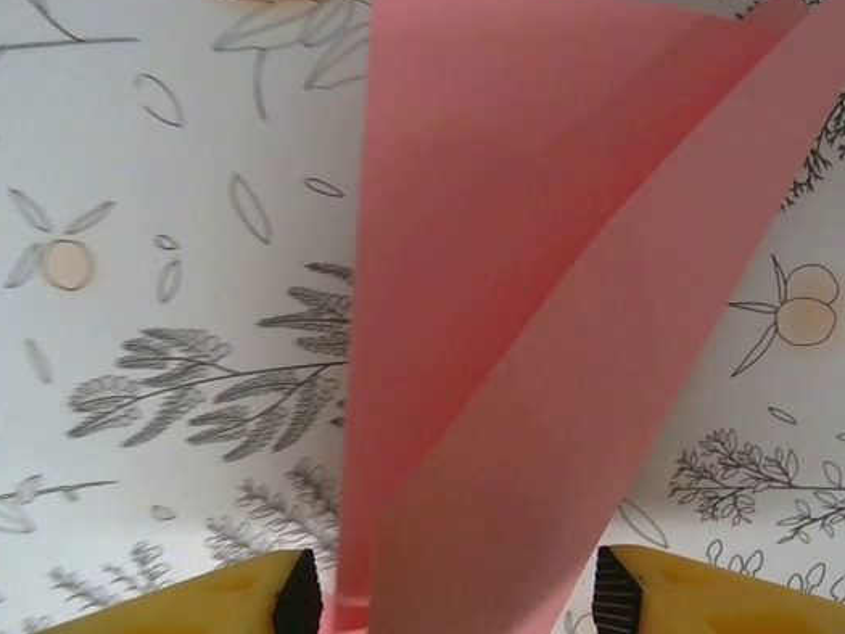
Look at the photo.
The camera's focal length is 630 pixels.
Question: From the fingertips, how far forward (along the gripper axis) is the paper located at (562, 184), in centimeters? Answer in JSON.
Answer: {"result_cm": 4.2}

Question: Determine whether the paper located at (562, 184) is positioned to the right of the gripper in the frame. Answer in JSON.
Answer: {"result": true}

